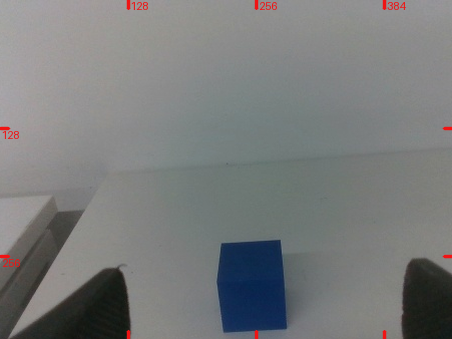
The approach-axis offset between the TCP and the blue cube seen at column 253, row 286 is 187 millimeters.
